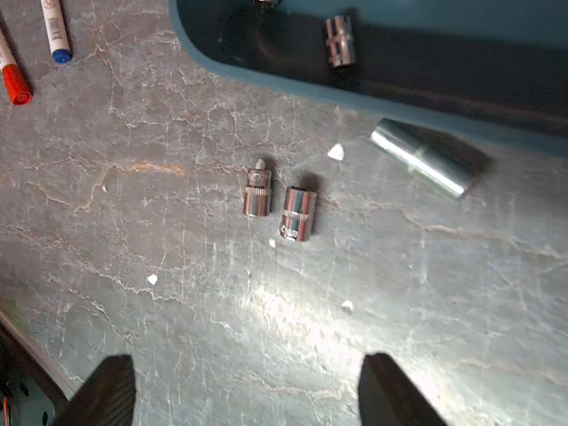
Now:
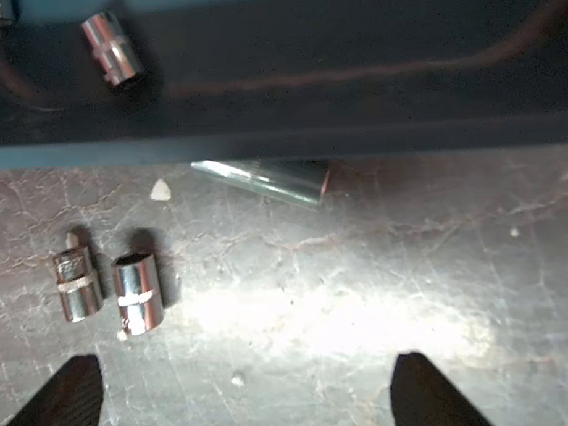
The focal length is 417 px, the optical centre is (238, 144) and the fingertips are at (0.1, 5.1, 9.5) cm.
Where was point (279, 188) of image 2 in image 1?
[431, 176]
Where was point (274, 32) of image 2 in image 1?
[465, 64]
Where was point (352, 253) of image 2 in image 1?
[473, 249]
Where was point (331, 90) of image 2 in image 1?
[499, 117]
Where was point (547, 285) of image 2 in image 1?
out of view
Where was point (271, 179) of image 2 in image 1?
[428, 167]
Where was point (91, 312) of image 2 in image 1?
[260, 215]
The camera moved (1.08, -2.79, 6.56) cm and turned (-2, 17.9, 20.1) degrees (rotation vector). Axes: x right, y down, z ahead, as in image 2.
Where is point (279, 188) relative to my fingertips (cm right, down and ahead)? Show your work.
In image 1: (431, 176)
Lens distortion: small
Corrected for the turn = (431, 176) rotated by (2, -17.9, -20.1) degrees = (288, 119)
Parallax in y = 119 - 188 = -69 px
Pixels from centre = 119 - 144 = -25 px
Depth = (focal length * move down - pixels from centre * move ahead) / parallax = (417 * (-2.79) - (-25) * 6.56) / (-69) = (-1163.43 - (-164)) / (-69) = -999.43 / (-69) = 14.5 cm
Right of the camera = (x - centre x) * depth / focal length = (279 - 238) * 14.5 / 417 = 1.4 cm
Down from the camera = (y - centre y) * depth / focal length = (188 - 144) * 14.5 / 417 = 1.5 cm
From the fingertips = (right, down, depth) - fingertips = (1.4, 1.5, 14.5) - (0.1, 5.1, 9.5) = (1.3, -3.6, 5.0) cm
If I closed now, would that point be between the fingertips? no
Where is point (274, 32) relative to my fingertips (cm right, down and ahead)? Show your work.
In image 1: (465, 64)
Lens distortion: small
Corrected for the turn = (465, 64) rotated by (2, -17.9, -20.1) degrees = (282, 12)
Parallax in y = 12 - 32 = -20 px
Pixels from centre = 12 - 144 = -132 px
Depth = (focal length * move down - pixels from centre * move ahead) / parallax = (417 * (-2.79) - (-132) * 6.56) / (-20) = (-1163.43 - (-865.92)) / (-20) = -297.51 / (-20) = 14.9 cm
Right of the camera: about 1.3 cm
Down from the camera: about -3.8 cm
From the fingertips = (right, down, depth) - fingertips = (1.3, -3.8, 14.9) - (0.1, 5.1, 9.5) = (1.2, -8.9, 5.4) cm
If I closed now, would that point be between the fingertips? no
